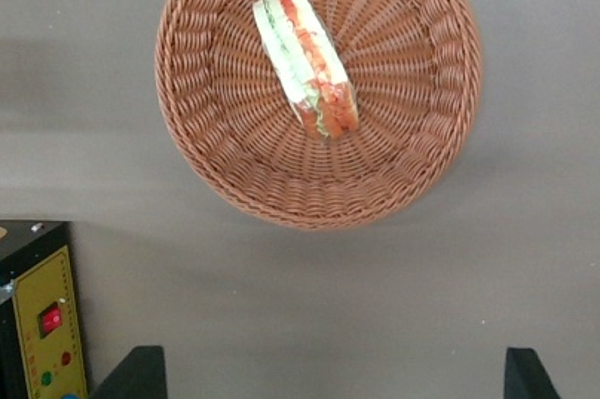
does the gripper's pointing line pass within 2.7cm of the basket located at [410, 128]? no
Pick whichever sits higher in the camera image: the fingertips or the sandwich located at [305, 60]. the sandwich located at [305, 60]
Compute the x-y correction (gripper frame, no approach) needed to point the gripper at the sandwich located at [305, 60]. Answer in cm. left: 4.8, then up: 9.1
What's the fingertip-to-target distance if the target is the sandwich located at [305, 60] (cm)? 33.6
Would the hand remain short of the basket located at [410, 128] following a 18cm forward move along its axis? yes
